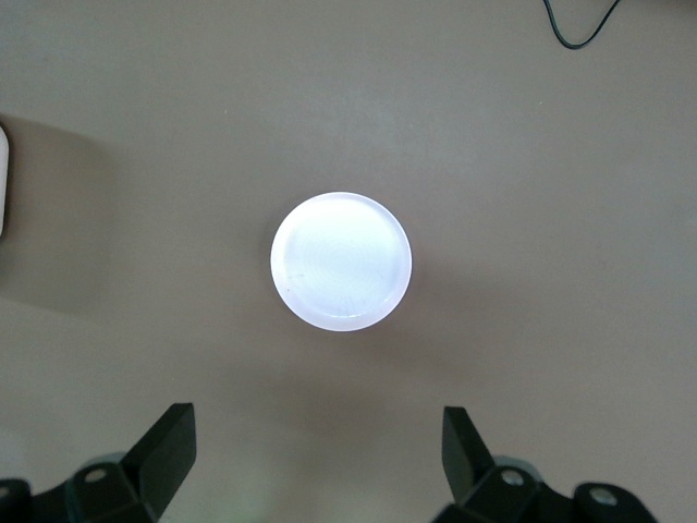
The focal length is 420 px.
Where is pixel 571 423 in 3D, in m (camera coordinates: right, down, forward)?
(0.307, 0.223, 0.583)

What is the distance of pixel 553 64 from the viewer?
0.51m

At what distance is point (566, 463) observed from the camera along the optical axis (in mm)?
594

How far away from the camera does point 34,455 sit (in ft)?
2.17

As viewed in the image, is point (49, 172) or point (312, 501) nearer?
point (49, 172)

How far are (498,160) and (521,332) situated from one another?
0.23 m

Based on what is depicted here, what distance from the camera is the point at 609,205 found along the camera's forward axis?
0.53 metres

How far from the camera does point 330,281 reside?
22.36 inches

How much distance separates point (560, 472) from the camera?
59.7 centimetres

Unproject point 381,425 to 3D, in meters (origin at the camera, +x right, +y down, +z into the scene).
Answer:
(0.044, 0.233, 0.605)

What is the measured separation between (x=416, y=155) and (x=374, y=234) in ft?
0.38

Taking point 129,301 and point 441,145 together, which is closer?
point 441,145

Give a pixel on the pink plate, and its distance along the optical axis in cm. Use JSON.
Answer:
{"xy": [342, 262], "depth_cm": 56.2}

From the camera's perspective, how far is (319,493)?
631mm

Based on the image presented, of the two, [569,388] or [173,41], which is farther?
[569,388]

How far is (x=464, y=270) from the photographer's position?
0.56m

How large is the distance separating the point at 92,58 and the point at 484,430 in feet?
2.41

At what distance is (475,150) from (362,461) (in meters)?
0.46
